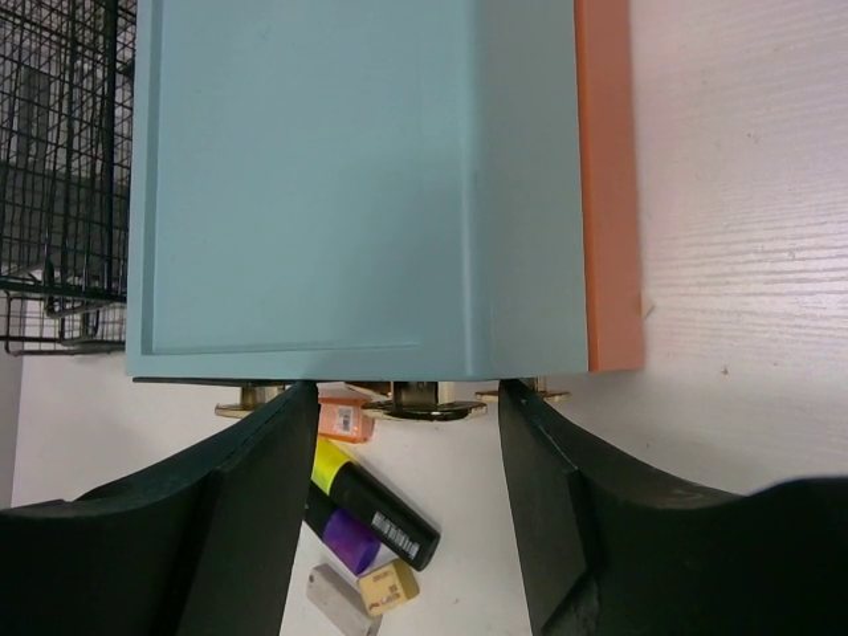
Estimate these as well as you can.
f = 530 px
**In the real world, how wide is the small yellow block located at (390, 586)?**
Roughly 23mm.

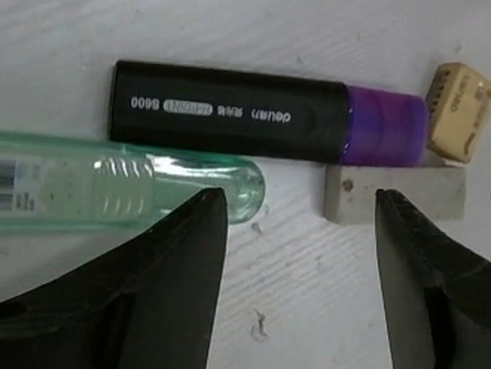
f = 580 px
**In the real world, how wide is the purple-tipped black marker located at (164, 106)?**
Roughly 25mm.

